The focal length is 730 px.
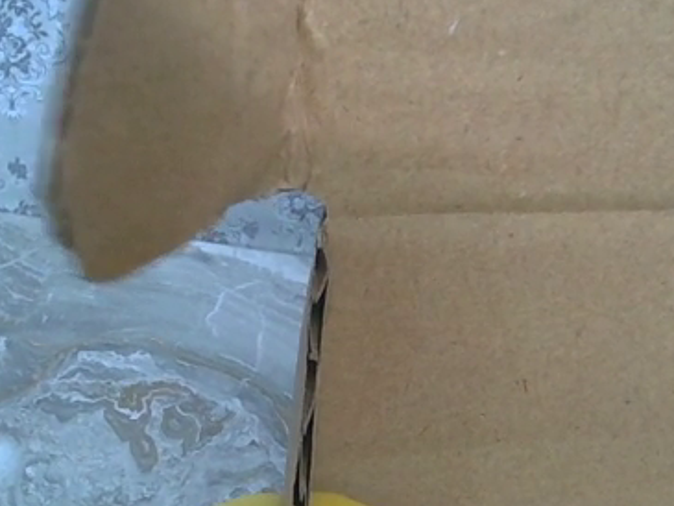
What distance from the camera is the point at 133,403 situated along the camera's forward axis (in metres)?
0.314

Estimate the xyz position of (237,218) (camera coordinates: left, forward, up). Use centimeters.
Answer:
(6.2, 44.5, 2.1)

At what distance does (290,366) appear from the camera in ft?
1.163

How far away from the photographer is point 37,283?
0.361 metres

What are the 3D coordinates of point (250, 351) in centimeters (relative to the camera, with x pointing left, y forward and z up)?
(4.3, 35.7, -4.9)

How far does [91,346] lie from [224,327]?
6.7 centimetres

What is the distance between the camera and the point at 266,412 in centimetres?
32.8

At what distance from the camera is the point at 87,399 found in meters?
0.309

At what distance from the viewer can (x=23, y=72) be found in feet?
1.243

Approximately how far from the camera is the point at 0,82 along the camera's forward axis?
38.2cm

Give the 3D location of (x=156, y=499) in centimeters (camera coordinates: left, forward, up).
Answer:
(7.1, 27.9, -9.7)

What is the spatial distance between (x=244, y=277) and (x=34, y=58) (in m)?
0.163

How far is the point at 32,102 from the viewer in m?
0.389

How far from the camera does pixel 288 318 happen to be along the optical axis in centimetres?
38.3
